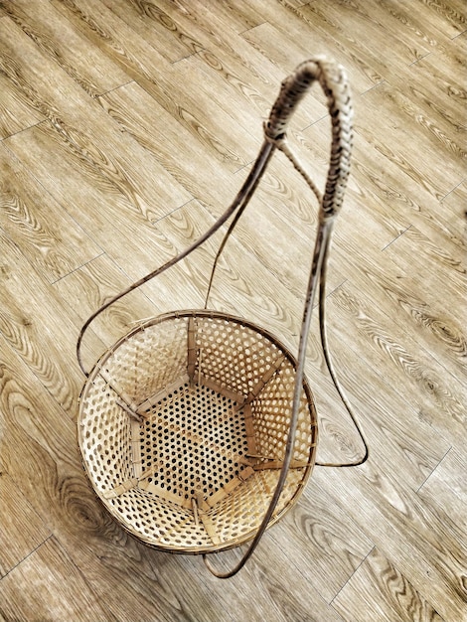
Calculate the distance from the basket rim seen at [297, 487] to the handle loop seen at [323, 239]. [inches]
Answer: 10.5 inches
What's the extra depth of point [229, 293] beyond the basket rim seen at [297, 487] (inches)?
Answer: 11.8 inches
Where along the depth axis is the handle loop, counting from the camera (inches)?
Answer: 20.0 inches
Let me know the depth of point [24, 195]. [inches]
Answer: 38.7 inches
